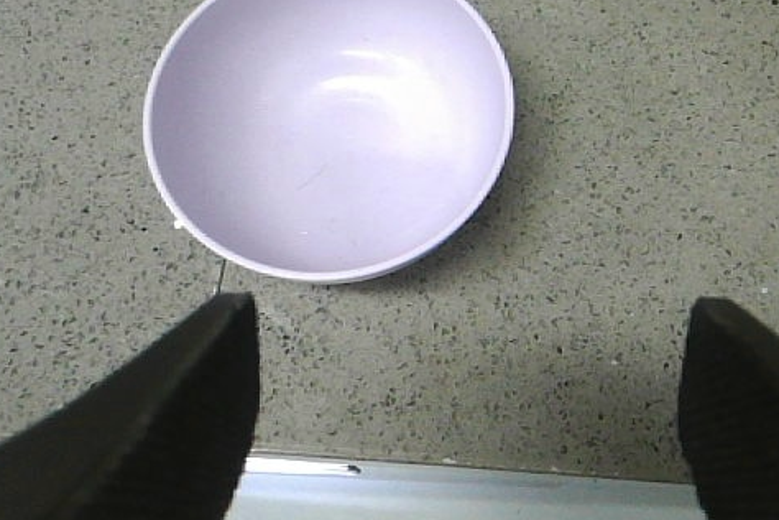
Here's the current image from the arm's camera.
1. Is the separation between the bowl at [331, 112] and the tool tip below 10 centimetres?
nope
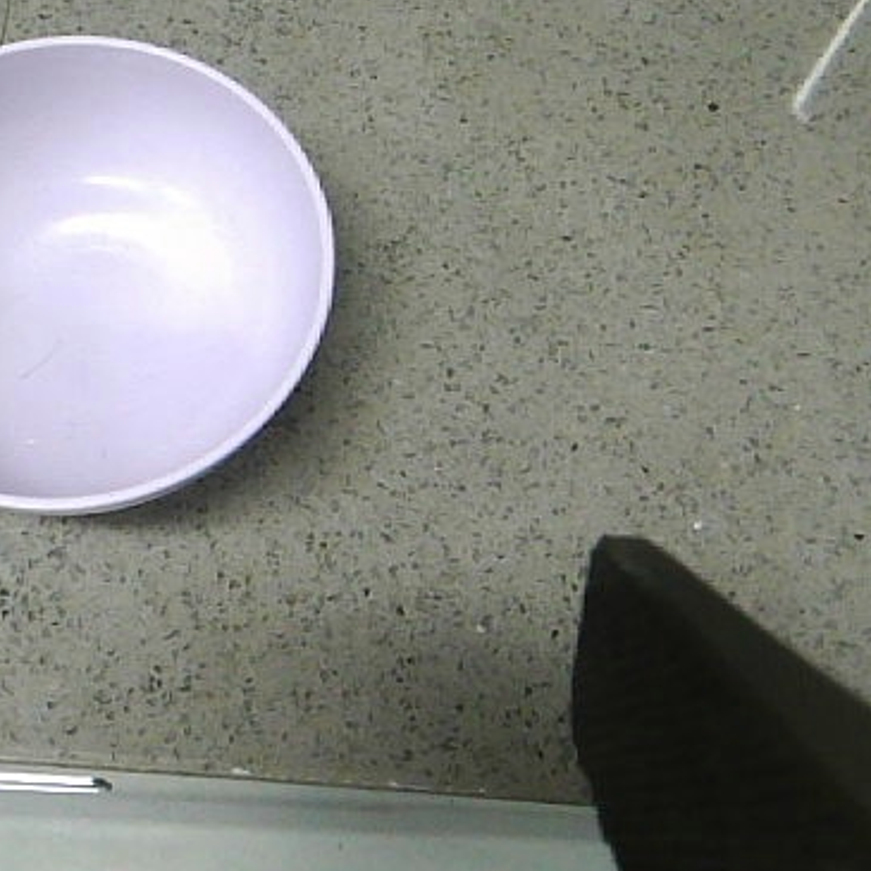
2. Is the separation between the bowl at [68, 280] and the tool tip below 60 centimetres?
yep
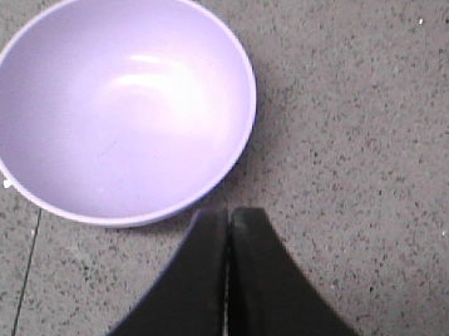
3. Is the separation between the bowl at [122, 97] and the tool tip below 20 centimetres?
nope
